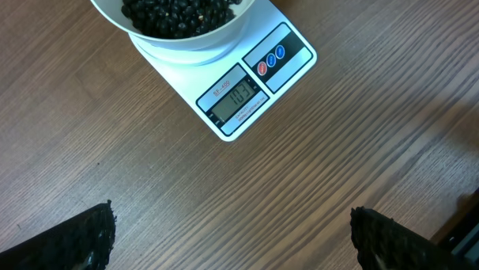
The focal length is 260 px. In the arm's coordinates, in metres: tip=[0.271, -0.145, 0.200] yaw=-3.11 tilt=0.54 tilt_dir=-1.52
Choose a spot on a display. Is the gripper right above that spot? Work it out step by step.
Display: pixel (241, 93)
Going straight down, the gripper lands at: (240, 172)
Offset right in the picture ≈ 0.000 m
Offset up in the picture ≈ 0.091 m
Picture right, in the arm's axes = (cos(yaw), sin(yaw)) = (cos(-3.11), sin(-3.11)) = (-1.000, -0.032)
Picture up, in the arm's axes = (-sin(yaw), cos(yaw)) = (0.032, -1.000)
Move = offset right · picture right + offset up · picture up = 0.000 · (-1.000, -0.032) + 0.091 · (0.032, -1.000) = (0.003, -0.091) m
New position = tip + move = (0.271, -0.145) + (0.003, -0.091) = (0.274, -0.236) m
Distance to move = √(0.003² + (-0.091)²) = 0.091 m
Lined up (within 0.02 m)? 0.091 ≥ 0.02, so no
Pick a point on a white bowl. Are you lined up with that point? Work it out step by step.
White bowl: pixel (107, 0)
Going straight down, the gripper lands at: (240, 172)
Offset right in the picture ≈ -0.126 m
Offset up in the picture ≈ 0.163 m
Picture right, in the arm's axes = (cos(yaw), sin(yaw)) = (cos(-3.11), sin(-3.11)) = (-1.000, -0.032)
Picture up, in the arm's axes = (-sin(yaw), cos(yaw)) = (0.032, -1.000)
Move = offset right · picture right + offset up · picture up = -0.126 · (-1.000, -0.032) + 0.163 · (0.032, -1.000) = (0.131, -0.159) m
New position = tip + move = (0.271, -0.145) + (0.131, -0.159) = (0.402, -0.304) m
Distance to move = √(0.131² + (-0.159)²) = 0.206 m
Lined up (within 0.02 m)? 0.206 ≥ 0.02, so no
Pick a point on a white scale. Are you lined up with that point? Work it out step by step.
White scale: pixel (231, 78)
Going straight down, the gripper lands at: (240, 172)
Offset right in the picture ≈ -0.012 m
Offset up in the picture ≈ 0.106 m
Picture right, in the arm's axes = (cos(yaw), sin(yaw)) = (cos(-3.11), sin(-3.11)) = (-1.000, -0.032)
Picture up, in the arm's axes = (-sin(yaw), cos(yaw)) = (0.032, -1.000)
Move = offset right · picture right + offset up · picture up = -0.012 · (-1.000, -0.032) + 0.106 · (0.032, -1.000) = (0.015, -0.106) m
New position = tip + move = (0.271, -0.145) + (0.015, -0.106) = (0.286, -0.251) m
Distance to move = √(0.015² + (-0.106)²) = 0.107 m
Lined up (within 0.02 m)? 0.107 ≥ 0.02, so no
